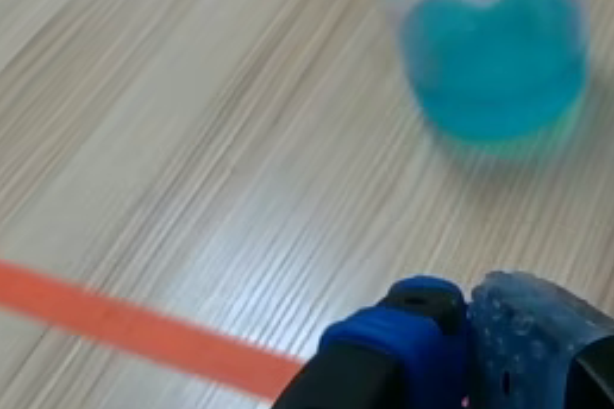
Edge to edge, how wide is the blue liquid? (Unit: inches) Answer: 2.8
